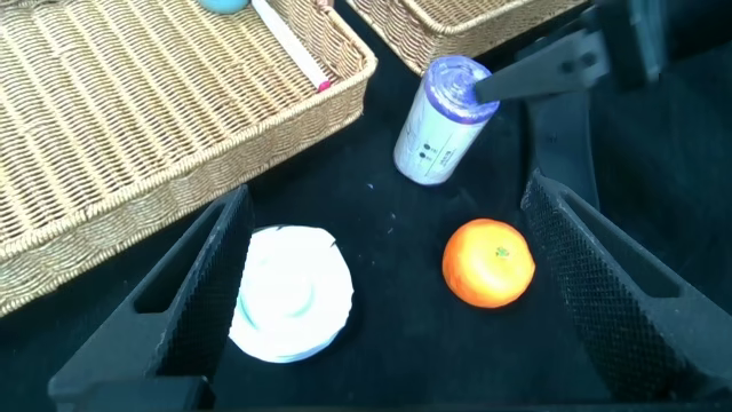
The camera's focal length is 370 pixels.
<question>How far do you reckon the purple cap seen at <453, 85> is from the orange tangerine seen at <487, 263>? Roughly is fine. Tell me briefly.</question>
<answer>Close to 6 in.</answer>
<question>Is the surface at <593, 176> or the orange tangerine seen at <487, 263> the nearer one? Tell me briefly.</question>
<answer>the orange tangerine seen at <487, 263></answer>
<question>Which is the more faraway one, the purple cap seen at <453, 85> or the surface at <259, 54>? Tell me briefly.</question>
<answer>The surface at <259, 54> sits farther back.</answer>
